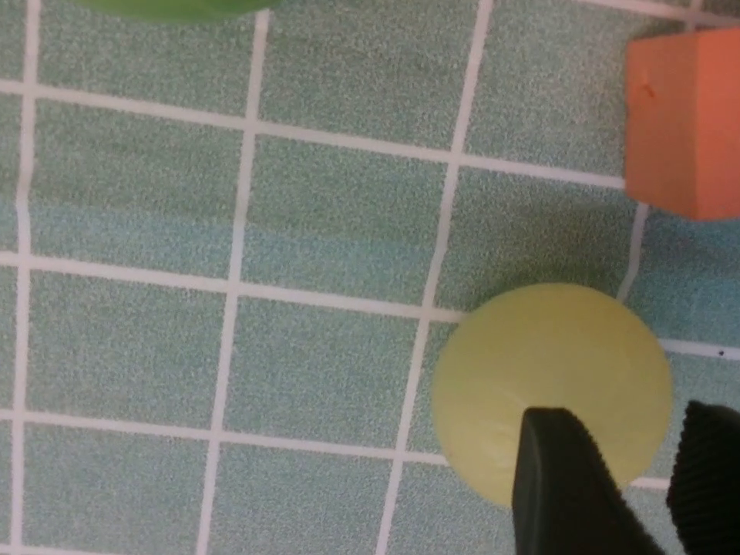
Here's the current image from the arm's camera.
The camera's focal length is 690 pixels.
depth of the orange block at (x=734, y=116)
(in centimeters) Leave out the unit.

13.3

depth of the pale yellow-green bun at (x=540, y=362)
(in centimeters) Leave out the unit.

14.4

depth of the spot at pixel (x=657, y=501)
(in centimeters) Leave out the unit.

19.4

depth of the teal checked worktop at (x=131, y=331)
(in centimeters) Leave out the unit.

16.8

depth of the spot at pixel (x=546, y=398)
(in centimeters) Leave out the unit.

14.3

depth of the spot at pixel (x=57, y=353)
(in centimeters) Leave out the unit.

16.8

